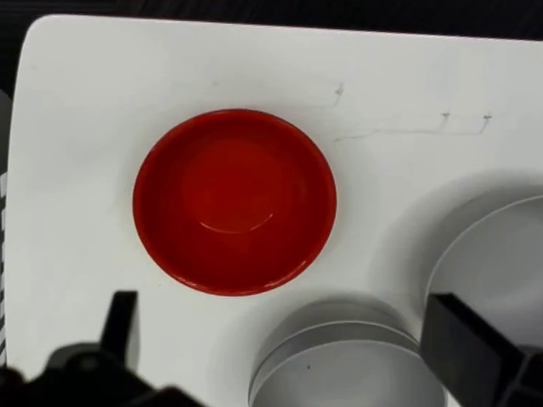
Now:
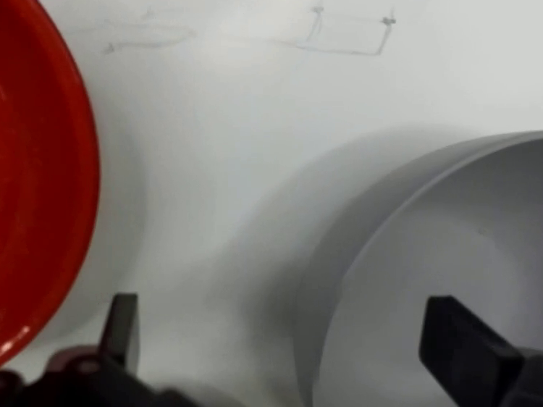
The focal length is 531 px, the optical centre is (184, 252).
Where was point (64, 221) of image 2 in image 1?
[317, 225]
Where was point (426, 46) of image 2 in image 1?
[509, 128]
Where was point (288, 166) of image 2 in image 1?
[424, 189]
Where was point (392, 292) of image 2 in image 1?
[482, 254]
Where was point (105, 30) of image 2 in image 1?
[335, 131]
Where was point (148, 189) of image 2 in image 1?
[349, 201]
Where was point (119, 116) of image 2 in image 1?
[338, 169]
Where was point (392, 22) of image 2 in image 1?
[489, 117]
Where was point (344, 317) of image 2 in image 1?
[451, 265]
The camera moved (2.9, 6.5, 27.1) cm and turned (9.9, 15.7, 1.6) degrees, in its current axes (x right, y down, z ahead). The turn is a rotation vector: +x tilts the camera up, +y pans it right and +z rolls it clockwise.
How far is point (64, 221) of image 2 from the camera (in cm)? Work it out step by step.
In image 1: (317, 225)
Lens distortion: small
Without the rotation = (317, 225) rotated by (-9.9, -15.7, -1.6) degrees = (169, 315)
Parallax in x = 169 - 64 = 105 px
Pixels from centre = 169 - 184 = -15 px
Depth = (focal length * move right - pixels from centre * move ahead) / parallax = (531 * 2.9 - (-15) * 27.1) / 105 = (1539.9 - (-406.5)) / 105 = 1946.4 / 105 = 18.5 cm
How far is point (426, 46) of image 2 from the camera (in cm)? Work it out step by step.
In image 1: (509, 128)
Lens distortion: small
Without the rotation = (509, 128) rotated by (-9.9, -15.7, -1.6) degrees = (327, 225)
Parallax in y = 225 - 46 = 179 px
Pixels from centre = 225 - 252 = -27 px
Depth = (focal length * move down - pixels from centre * move ahead) / parallax = (531 * 6.5 - (-27) * 27.1) / 179 = (3451.5 - (-731.7)) / 179 = 4183.2 / 179 = 23.4 cm
